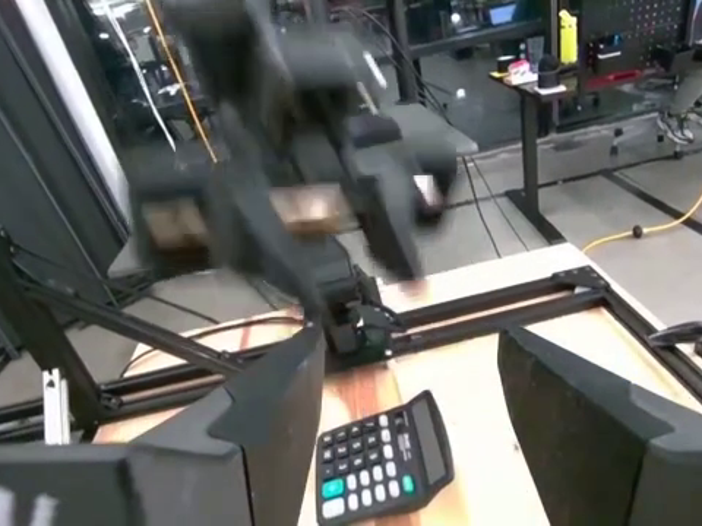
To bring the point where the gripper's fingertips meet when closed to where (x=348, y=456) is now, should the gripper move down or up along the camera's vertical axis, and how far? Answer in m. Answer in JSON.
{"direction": "down", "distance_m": 0.189}

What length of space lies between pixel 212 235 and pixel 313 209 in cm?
5.5

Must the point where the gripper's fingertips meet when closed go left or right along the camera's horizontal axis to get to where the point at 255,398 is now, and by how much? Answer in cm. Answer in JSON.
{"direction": "left", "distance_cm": 3.0}

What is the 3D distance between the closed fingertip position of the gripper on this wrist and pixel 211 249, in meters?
0.167

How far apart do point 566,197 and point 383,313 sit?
245.9 cm

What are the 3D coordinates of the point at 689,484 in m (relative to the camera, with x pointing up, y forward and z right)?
(-0.024, 0.049, 0.037)

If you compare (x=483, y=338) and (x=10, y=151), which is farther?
(x=10, y=151)

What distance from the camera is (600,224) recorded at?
2.403 meters

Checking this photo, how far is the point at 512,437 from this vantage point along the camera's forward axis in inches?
19.63

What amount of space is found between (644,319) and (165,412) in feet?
2.114

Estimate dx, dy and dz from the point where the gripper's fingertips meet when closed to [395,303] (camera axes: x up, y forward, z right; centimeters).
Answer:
(-4.5, 63.8, 5.6)

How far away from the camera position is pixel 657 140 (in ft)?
10.285

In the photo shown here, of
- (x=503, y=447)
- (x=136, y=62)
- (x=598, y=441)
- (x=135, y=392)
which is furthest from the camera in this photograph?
(x=136, y=62)

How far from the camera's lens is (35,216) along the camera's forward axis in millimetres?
2673

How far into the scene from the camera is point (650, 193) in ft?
8.477

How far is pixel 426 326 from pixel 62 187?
2901 mm

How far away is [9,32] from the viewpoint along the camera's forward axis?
269.4 centimetres

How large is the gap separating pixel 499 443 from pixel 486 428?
2.3 cm

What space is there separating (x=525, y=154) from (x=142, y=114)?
2.526m

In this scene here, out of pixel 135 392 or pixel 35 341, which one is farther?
pixel 135 392

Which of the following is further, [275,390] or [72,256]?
[72,256]

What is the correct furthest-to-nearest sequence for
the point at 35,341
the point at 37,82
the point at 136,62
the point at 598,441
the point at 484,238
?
1. the point at 136,62
2. the point at 37,82
3. the point at 484,238
4. the point at 35,341
5. the point at 598,441

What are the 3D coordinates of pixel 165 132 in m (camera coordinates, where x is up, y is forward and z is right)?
(0.902, 3.300, -1.269)

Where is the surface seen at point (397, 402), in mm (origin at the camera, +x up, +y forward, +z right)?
(-171, 577, 57)

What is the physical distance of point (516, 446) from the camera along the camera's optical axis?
48.8 centimetres

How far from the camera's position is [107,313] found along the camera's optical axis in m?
0.588

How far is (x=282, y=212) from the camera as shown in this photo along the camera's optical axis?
0.228 m
